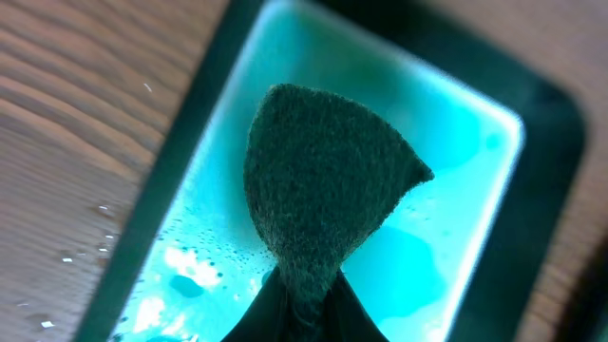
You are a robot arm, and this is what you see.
Going straight from the point at (405, 107) to the teal dish at (456, 256) covers 9.4cm.
In this image, the depth of the point at (585, 120) is roughly 20.7cm.
The range from the camera to the teal dish at (456, 256) is 18.4cm.
